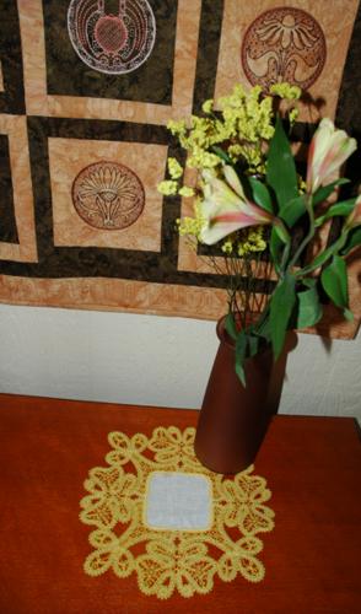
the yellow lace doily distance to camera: 1032 millimeters
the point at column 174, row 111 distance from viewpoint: 1063 millimeters
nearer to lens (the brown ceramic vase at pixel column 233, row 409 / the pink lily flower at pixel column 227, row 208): the pink lily flower
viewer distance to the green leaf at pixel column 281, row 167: 898 millimeters
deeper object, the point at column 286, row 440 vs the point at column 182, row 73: the point at column 286, row 440
